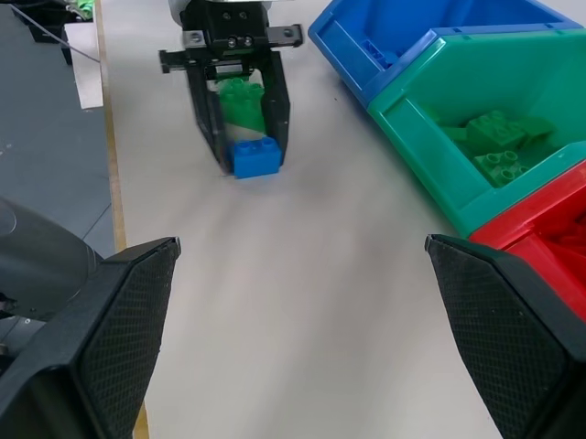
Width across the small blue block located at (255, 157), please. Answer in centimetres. 3.2 cm.
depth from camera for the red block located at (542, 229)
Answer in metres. 0.191 m.
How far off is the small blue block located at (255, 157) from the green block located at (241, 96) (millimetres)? 60 mm.
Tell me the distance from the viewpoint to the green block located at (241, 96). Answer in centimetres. 26.6 cm.
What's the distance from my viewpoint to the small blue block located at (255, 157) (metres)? 0.235 m.
